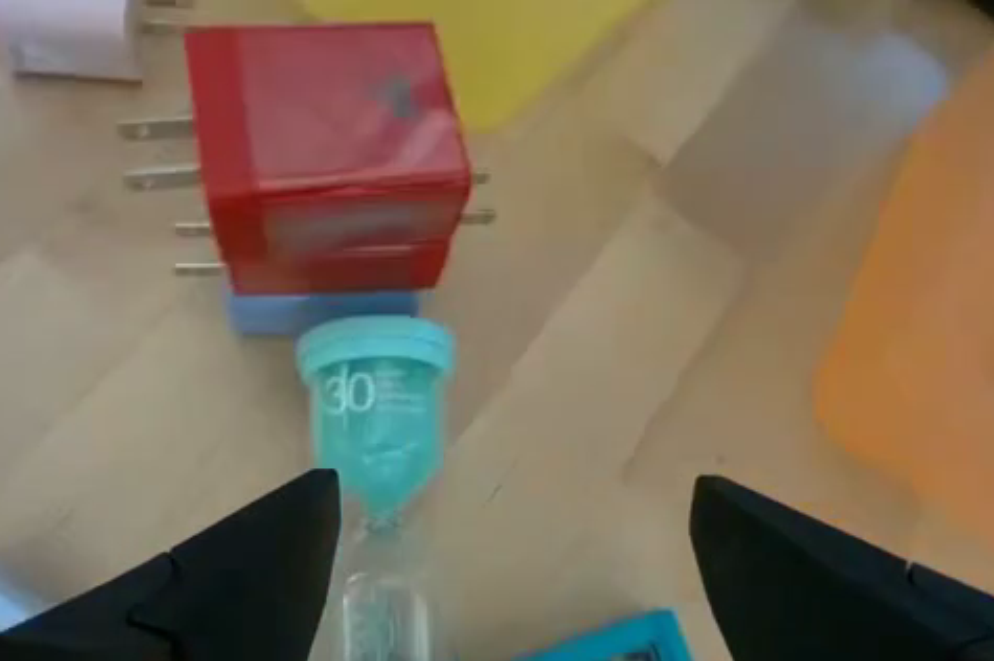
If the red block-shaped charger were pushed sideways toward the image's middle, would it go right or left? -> Right
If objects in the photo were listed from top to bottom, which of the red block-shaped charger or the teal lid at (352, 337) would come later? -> The teal lid
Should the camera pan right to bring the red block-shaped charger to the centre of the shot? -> No
